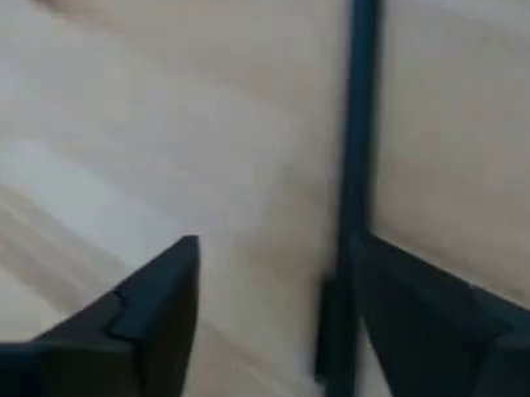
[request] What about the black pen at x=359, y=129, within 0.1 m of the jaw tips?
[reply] Yes.
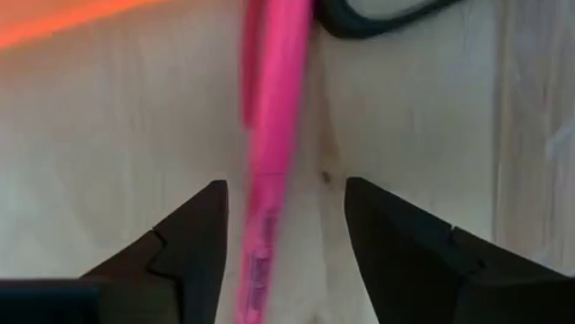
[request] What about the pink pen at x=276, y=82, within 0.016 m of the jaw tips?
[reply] No.
